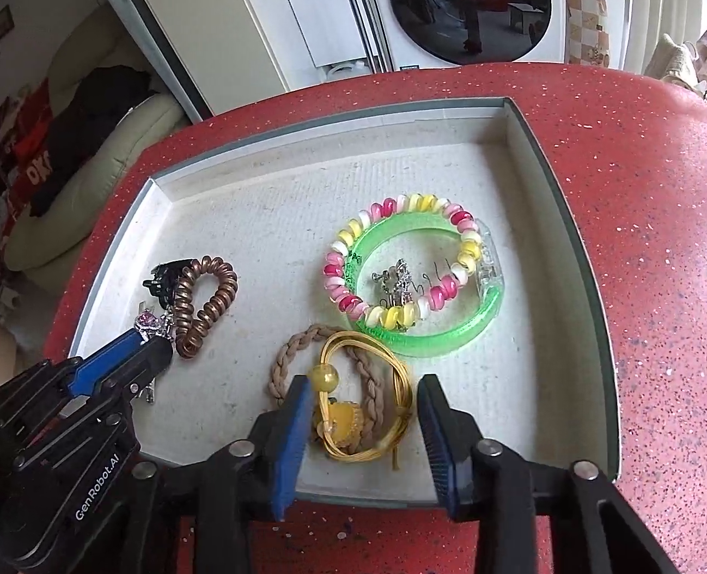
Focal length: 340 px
**Question:** Give me the depth of pixel (x=564, y=304).
**Answer:** around 12.4 cm

**Question:** what depth is pixel (x=426, y=243) at
**Answer:** around 16.7 cm

**Question:** Which one's nearer, pixel (x=386, y=97) or pixel (x=558, y=403)?
**Answer:** pixel (x=558, y=403)

**Question:** dist pixel (x=384, y=406) to pixel (x=426, y=243)?
**Answer:** around 8.4 cm

**Question:** Distance of pixel (x=367, y=394) relative to pixel (x=386, y=97)?
**Answer:** around 25.7 cm

**Question:** From the camera, how far is pixel (x=367, y=394)?
**Answer:** around 13.3 cm

**Question:** How far from the camera would you say pixel (x=384, y=406) is?
**Answer:** around 12.9 cm

**Question:** Estimate depth: pixel (x=569, y=318).
**Answer:** around 11.8 cm

